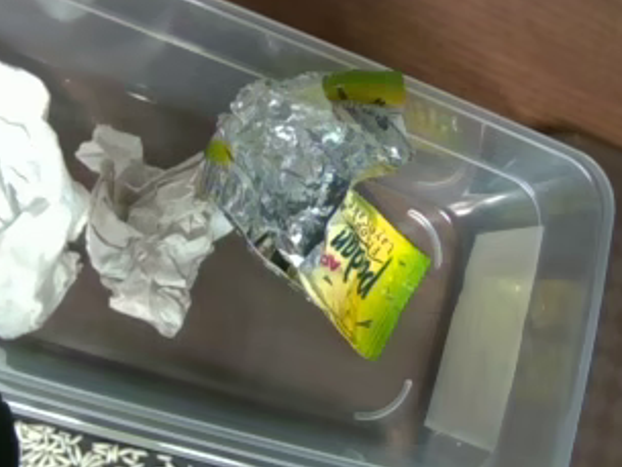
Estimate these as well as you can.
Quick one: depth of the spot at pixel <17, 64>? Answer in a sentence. Relative to the camera, the spot at pixel <17, 64> sits at a depth of 10.9 in.
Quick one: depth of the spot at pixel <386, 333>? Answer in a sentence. Relative to the camera, the spot at pixel <386, 333> sits at a depth of 12.1 in.
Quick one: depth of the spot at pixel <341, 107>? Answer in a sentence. Relative to the camera, the spot at pixel <341, 107> sits at a depth of 8.4 in.
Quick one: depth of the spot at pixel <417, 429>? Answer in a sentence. Relative to the camera, the spot at pixel <417, 429> sits at a depth of 12.2 in.
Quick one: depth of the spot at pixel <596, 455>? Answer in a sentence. Relative to the camera, the spot at pixel <596, 455> sits at a depth of 13.1 in.
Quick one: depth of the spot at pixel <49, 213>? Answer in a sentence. Relative to the camera, the spot at pixel <49, 213> sits at a depth of 9.9 in.
